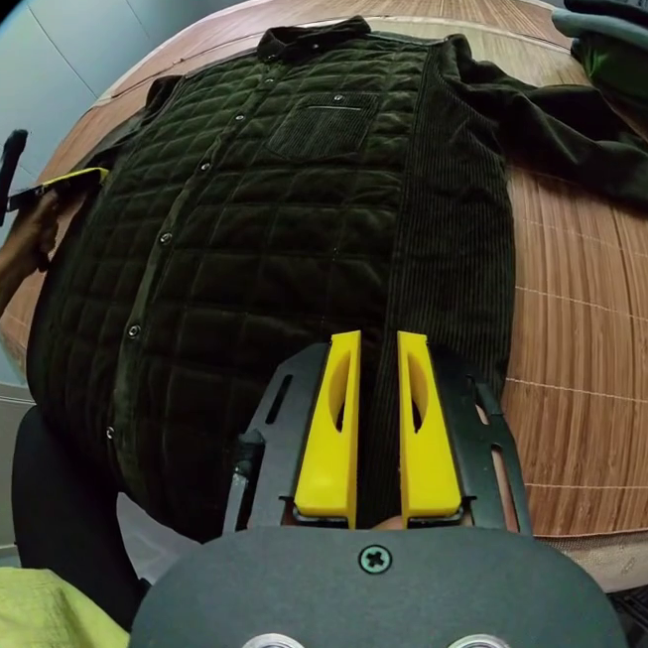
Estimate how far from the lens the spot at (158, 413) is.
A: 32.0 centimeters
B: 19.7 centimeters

B: 19.7 centimeters

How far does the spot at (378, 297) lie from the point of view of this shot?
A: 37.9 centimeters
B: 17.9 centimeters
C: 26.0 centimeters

B: 17.9 centimeters

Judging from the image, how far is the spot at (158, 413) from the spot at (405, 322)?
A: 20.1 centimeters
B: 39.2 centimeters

A: 20.1 centimeters

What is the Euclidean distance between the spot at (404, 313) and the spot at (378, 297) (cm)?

2.1 centimeters

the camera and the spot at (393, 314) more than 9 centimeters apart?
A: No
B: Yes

B: Yes

